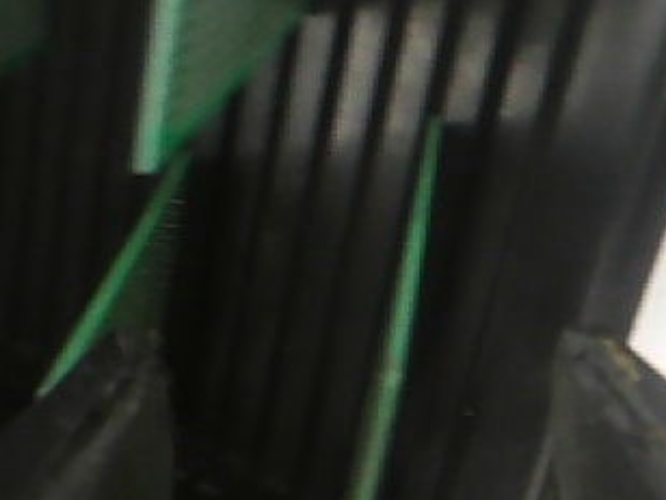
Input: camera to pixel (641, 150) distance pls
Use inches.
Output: I'd estimate 6.1 in.
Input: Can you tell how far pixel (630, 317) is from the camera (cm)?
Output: Roughly 17.6 cm.
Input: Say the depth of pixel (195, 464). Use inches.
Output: It's roughly 8.6 in from the lens.
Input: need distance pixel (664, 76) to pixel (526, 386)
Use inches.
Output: ~2.2 in
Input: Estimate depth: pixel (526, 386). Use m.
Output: Around 0.178 m.
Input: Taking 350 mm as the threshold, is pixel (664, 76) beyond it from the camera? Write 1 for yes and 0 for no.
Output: 0
